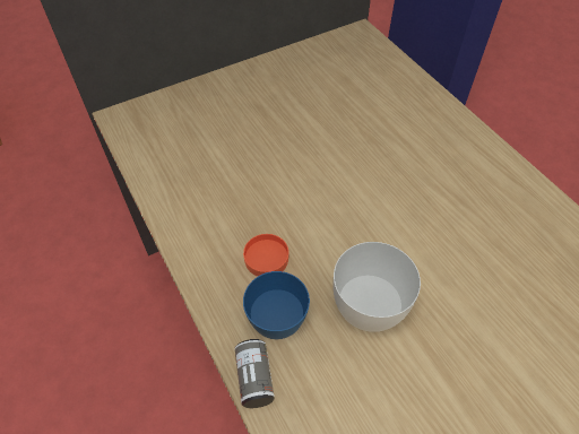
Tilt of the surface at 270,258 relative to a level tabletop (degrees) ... 0 deg
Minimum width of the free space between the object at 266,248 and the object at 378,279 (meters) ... 0.128 m
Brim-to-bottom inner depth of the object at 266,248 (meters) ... 0.022 m
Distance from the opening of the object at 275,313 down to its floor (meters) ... 0.062 m
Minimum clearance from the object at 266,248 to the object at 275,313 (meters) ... 0.028 m
